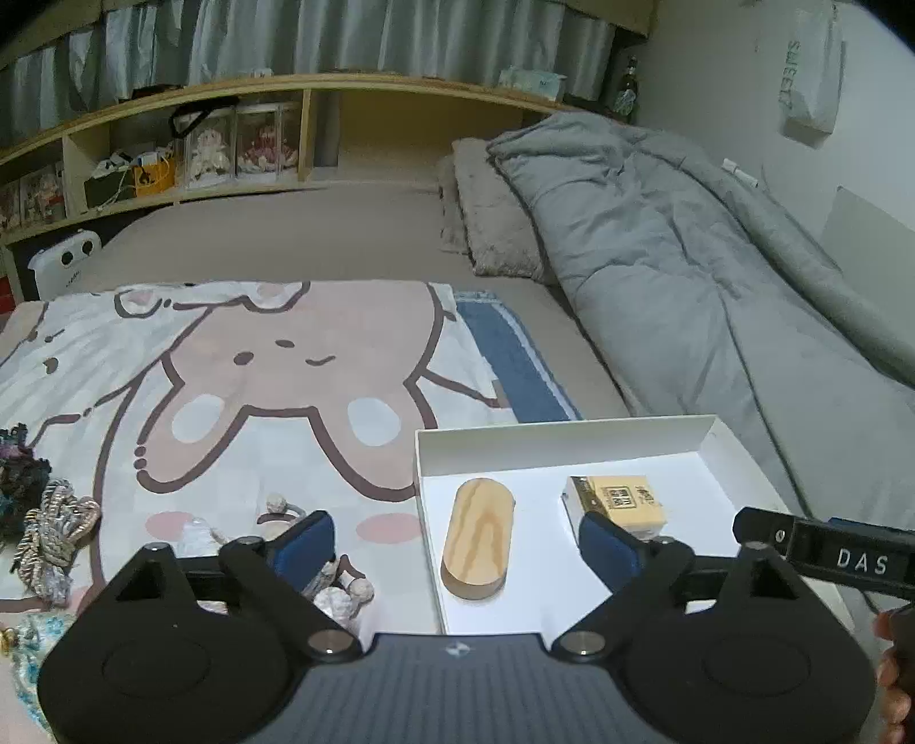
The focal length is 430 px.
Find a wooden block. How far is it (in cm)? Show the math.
Location: (478, 538)
Endpoints: (446, 535), (510, 543)
Size in the image = √((510 - 446)² + (543 - 535)²) = 64 px
True size ≈ 4.4 cm
Depth = focal length · true size / size in the image = 430 · 4.4 / 64 = 29.6 cm
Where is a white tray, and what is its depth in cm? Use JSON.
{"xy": [561, 444], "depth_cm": 35.7}
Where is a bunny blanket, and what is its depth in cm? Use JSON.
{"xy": [229, 367], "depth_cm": 40.1}
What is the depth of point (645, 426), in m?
0.37
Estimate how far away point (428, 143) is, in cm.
108.0
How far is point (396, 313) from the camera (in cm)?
50.6
